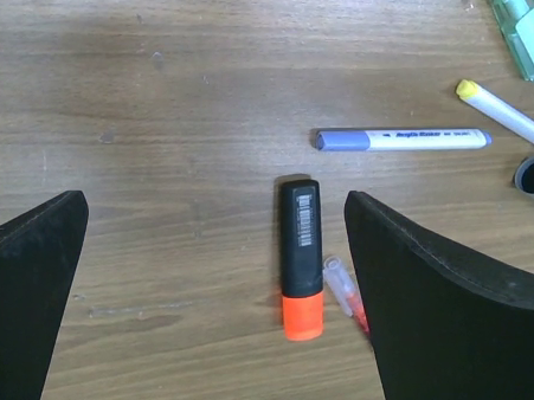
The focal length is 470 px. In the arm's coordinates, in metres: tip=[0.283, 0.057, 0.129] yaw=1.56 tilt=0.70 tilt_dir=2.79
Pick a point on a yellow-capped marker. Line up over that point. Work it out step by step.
Yellow-capped marker: at (471, 92)
Spot straight below the gripper: (166, 132)
Offset right in the picture ~ 0.193 m
Offset up in the picture ~ 0.017 m
Picture right, in the arm's axes = (cos(yaw), sin(yaw)) = (cos(1.56), sin(1.56)) = (0.011, 1.000)
Picture up, in the arm's axes = (-sin(yaw), cos(yaw)) = (-1.000, 0.011)
Move = offset right * picture right + offset up * picture up = 0.193 * (0.011, 1.000) + 0.017 * (-1.000, 0.011) = (-0.015, 0.193) m
New position = tip + move = (0.283, 0.057) + (-0.015, 0.193) = (0.268, 0.250) m
Length of the move = sqrt((-0.015)**2 + 0.193**2) = 0.194 m
Lined up to begin with (within 0.02 m)? 0.194 >= 0.02, so no
